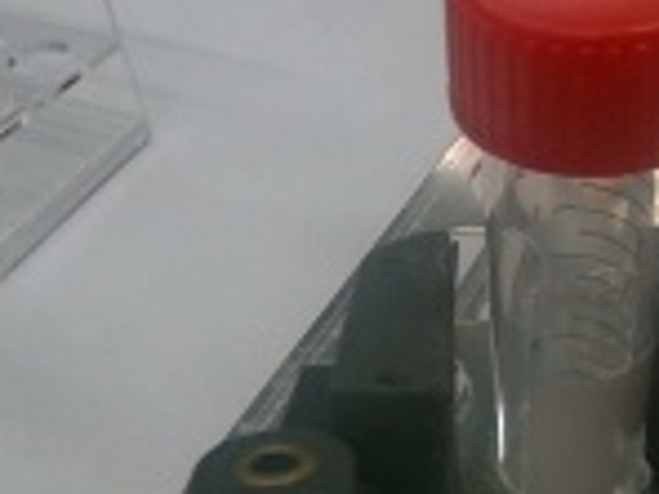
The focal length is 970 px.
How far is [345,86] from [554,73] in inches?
9.93

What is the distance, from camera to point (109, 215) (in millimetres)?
277

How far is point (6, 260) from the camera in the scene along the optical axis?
262 mm

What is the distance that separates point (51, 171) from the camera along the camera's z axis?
27.8cm

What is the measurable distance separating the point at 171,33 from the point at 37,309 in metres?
0.133

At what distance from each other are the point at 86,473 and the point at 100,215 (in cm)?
8.8

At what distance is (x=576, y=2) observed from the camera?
63 mm

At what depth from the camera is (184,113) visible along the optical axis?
31.1cm

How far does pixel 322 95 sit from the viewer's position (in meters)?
0.309

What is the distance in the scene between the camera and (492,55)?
0.215 feet

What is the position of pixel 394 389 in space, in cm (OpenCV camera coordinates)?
(0.5, 1.1, 7.6)

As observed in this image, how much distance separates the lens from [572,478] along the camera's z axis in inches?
3.63

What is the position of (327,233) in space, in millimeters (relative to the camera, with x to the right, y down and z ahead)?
(1, -3, 260)

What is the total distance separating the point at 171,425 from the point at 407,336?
144 millimetres

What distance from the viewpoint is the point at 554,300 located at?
80 millimetres

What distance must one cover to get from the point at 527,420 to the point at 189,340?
0.155 metres

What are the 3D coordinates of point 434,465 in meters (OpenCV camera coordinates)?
(0.008, 0.017, 0.075)

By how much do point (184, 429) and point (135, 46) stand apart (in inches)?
6.71
